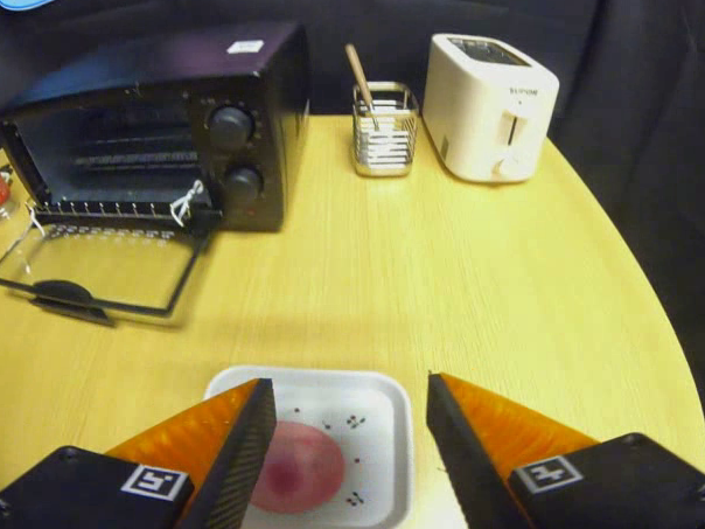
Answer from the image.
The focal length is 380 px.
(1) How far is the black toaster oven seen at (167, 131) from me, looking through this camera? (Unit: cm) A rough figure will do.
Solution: Approximately 44 cm.
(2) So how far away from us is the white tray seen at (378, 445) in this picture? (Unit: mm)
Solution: Approximately 250 mm.
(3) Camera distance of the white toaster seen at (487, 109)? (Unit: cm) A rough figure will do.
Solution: Approximately 37 cm.
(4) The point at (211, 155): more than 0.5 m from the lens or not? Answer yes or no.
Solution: No.
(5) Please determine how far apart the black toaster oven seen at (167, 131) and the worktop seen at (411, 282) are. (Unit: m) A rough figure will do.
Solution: Approximately 0.39 m.
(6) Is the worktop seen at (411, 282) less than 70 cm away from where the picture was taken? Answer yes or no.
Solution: Yes.
